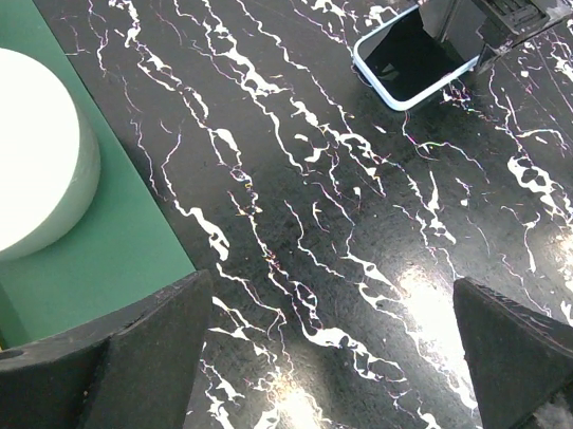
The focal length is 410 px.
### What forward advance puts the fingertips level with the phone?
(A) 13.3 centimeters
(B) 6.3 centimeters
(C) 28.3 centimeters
C

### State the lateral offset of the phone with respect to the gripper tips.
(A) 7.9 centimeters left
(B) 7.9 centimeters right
B

